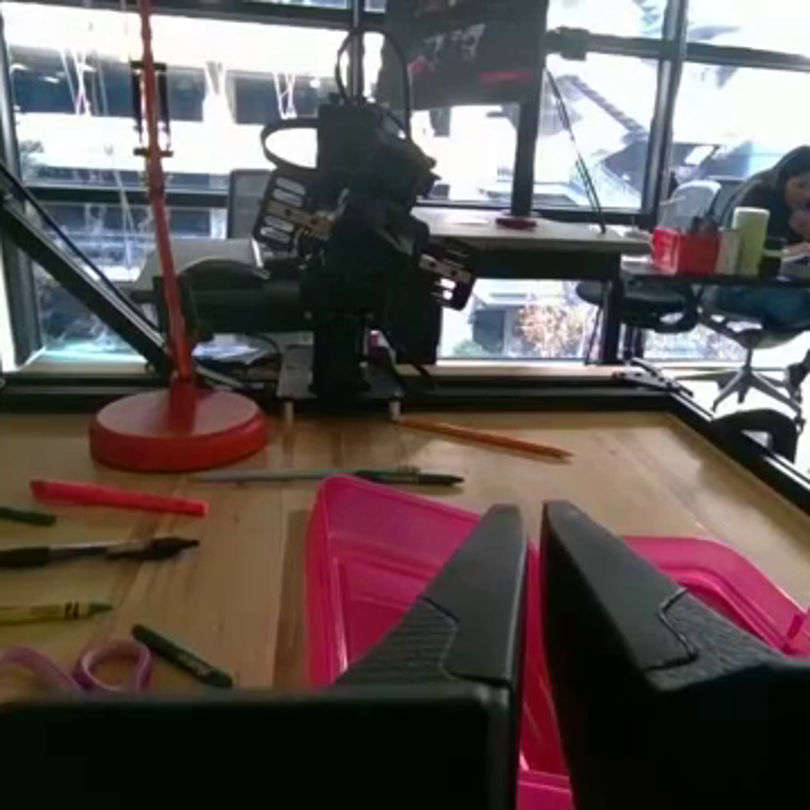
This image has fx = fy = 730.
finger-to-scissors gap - 33.2 centimeters
